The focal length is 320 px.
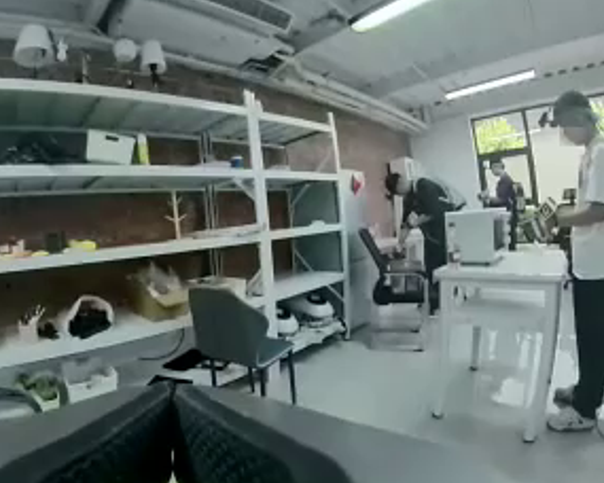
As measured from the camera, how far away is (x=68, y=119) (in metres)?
1.541

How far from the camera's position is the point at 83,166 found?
1263 mm

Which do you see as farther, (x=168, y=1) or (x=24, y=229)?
(x=168, y=1)

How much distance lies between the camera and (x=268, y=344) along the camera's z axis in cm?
187.6

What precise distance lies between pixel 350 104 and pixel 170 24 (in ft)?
9.650

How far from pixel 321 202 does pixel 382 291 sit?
3.316ft

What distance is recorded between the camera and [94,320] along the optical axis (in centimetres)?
142.7

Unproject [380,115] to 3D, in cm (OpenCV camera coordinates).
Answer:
(132.7, -196.2, 517.5)

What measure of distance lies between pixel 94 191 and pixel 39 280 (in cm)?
74.7

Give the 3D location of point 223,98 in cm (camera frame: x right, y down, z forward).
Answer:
(-68.1, -138.2, 286.2)

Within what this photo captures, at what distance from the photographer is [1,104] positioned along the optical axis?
3.519 ft

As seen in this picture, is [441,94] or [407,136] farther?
[407,136]

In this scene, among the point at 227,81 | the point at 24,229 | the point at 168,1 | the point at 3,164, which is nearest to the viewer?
the point at 3,164

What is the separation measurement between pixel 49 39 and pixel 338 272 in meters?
2.977

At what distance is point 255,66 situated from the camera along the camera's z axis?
305.0cm

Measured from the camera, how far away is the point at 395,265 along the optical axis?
122.11 inches

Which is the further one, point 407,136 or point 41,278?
point 407,136

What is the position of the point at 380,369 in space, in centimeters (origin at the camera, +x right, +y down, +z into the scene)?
(65.7, 100.1, 261.3)

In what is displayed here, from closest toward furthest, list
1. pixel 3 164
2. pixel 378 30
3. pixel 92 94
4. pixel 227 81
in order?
1. pixel 3 164
2. pixel 92 94
3. pixel 227 81
4. pixel 378 30

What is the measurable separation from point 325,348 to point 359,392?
0.822 metres

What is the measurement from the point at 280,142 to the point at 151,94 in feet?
6.065

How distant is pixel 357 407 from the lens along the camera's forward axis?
207.2cm

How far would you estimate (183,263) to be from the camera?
8.144ft
